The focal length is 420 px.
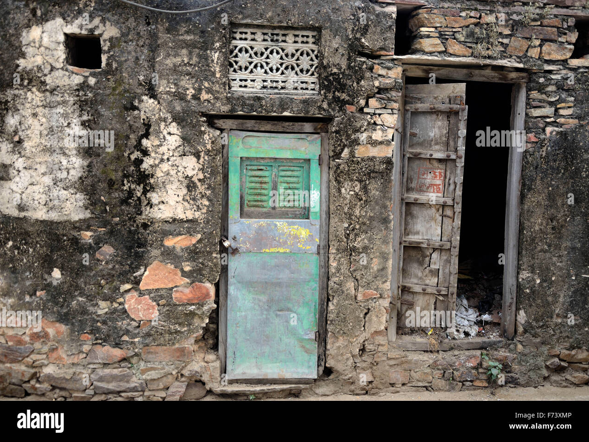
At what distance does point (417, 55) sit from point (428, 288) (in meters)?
2.13

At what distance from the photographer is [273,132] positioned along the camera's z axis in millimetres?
3564

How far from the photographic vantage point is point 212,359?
3.61m

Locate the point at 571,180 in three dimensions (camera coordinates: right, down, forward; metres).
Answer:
(2.56, -0.38, 3.83)

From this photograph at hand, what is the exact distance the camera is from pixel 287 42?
3490mm

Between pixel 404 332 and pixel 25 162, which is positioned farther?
pixel 404 332

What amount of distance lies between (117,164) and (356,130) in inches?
79.1

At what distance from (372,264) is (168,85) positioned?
2.28 meters

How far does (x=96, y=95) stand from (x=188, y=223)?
1.26 m

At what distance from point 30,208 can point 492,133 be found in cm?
435

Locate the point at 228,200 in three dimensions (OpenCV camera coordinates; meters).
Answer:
(-0.56, -0.18, 3.55)

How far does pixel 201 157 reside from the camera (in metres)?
3.44

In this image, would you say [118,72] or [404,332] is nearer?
[118,72]

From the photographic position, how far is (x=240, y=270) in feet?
11.8

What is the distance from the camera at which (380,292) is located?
146 inches

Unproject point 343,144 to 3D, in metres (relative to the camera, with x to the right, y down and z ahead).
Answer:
(0.42, -0.65, 3.55)

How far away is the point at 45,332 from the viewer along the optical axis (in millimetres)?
3460

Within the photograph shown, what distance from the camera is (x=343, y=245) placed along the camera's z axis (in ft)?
11.9

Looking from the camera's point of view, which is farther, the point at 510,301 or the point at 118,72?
the point at 510,301

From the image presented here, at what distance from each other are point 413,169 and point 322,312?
1.59 meters

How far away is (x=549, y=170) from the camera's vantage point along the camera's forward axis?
12.6 ft
